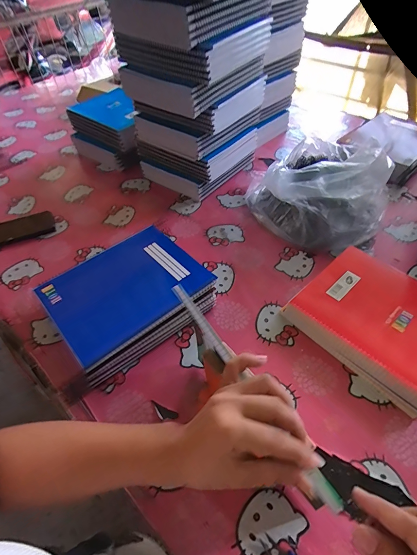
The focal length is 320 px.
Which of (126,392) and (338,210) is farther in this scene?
(338,210)

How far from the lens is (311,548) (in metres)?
0.366

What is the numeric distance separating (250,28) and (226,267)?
45.7 centimetres

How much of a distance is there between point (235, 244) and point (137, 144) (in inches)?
15.75

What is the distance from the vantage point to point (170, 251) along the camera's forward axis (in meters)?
0.629

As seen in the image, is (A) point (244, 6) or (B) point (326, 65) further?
(B) point (326, 65)

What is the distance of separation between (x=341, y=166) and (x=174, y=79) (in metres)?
0.435

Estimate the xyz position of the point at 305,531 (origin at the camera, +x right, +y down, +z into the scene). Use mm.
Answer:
(115, 299, 378)

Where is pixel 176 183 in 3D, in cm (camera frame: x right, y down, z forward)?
(-8.6, -25.5, 87.4)

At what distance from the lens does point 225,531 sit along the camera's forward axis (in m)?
0.384

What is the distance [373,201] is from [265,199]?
22.9 cm

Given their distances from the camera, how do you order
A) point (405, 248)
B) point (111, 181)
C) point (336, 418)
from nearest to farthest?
point (336, 418), point (405, 248), point (111, 181)

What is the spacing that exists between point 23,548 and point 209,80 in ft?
2.199

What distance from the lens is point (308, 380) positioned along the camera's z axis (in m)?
0.502

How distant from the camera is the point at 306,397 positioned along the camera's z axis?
1.591 ft

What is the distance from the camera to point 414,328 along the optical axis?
59.0 cm

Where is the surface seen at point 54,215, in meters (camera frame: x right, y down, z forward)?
(-0.393, -0.158, 0.822)

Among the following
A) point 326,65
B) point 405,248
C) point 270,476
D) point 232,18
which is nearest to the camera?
point 270,476

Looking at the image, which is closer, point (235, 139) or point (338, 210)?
point (338, 210)

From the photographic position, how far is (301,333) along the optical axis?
1.829ft

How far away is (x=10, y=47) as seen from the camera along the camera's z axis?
196.4cm

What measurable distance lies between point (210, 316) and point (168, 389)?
14.9 cm

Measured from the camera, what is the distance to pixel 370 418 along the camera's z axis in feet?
1.513
